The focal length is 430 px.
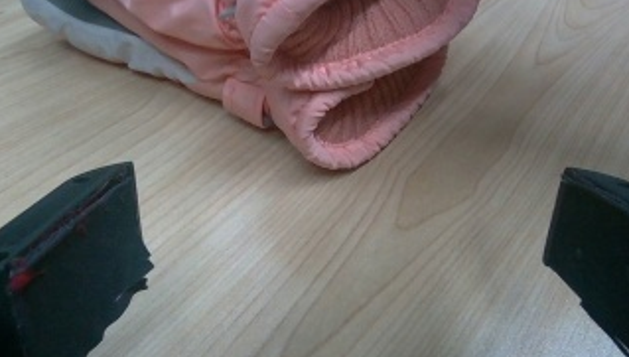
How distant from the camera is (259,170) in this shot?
6.60 inches

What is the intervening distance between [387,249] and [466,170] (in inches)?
1.94

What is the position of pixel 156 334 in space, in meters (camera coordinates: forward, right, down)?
(0.124, -0.046, 0.045)

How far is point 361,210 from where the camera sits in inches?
6.07

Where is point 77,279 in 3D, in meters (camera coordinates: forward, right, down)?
(0.068, -0.038, 0.016)

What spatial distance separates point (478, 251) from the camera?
142 millimetres

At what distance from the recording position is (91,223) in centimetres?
7.2

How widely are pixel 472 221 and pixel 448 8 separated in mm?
77

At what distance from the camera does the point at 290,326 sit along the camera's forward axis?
126mm

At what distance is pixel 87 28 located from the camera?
20.9cm

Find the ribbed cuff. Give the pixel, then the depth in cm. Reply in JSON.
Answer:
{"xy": [359, 40], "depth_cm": 14.9}

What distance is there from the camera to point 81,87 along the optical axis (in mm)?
206

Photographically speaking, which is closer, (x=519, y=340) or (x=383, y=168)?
(x=519, y=340)

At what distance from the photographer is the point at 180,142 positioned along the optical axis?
7.03 inches

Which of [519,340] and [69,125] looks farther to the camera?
[69,125]

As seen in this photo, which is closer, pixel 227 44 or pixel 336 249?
pixel 336 249

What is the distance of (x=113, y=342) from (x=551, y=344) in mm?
124

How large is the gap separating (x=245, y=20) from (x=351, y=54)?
0.04 metres
